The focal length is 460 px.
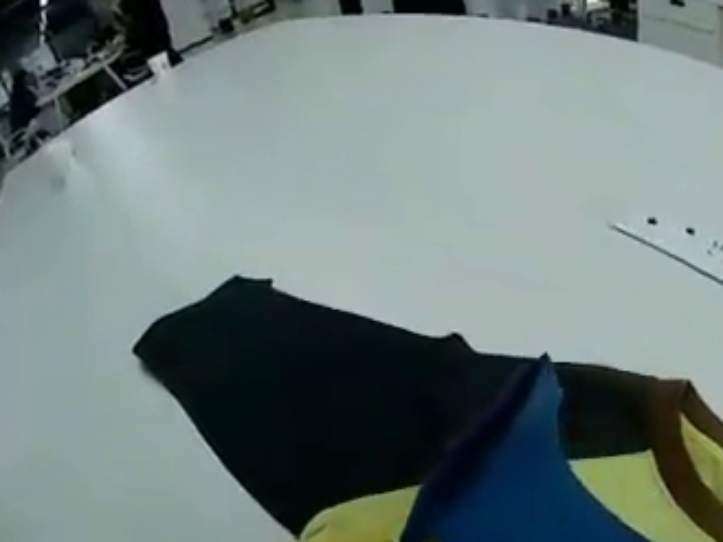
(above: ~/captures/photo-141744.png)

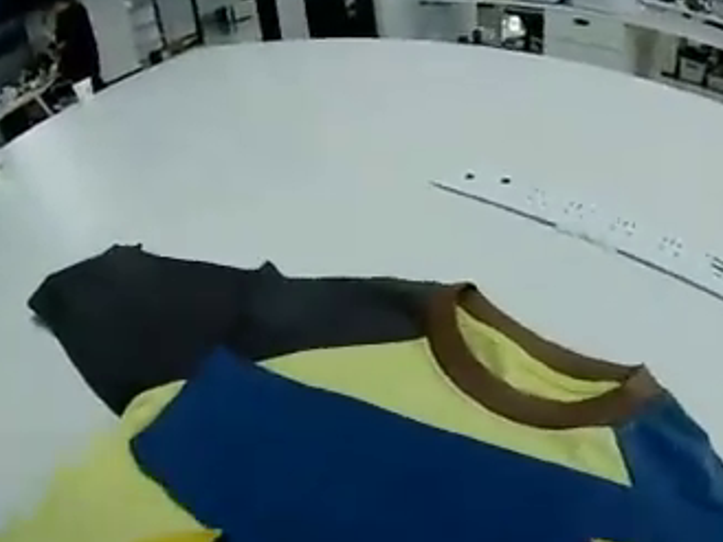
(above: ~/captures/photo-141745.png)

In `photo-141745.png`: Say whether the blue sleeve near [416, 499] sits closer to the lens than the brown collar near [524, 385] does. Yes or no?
yes
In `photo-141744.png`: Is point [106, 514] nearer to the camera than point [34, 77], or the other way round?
point [106, 514]
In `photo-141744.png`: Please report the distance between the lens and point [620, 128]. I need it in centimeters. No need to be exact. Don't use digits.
forty-six centimetres
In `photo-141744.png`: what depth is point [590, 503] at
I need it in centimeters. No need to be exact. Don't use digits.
eighteen centimetres
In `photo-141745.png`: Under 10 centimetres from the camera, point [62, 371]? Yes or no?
no
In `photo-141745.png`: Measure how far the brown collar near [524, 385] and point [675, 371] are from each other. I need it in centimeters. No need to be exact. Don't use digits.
ten centimetres
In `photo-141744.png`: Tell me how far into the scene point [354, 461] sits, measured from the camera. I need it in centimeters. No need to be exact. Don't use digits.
twenty-three centimetres
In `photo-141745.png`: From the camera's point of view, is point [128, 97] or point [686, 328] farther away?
point [128, 97]
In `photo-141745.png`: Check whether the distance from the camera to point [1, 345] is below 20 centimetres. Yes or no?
no
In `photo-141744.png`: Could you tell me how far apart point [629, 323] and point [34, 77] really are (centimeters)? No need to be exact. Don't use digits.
five hundred sixty-eight centimetres
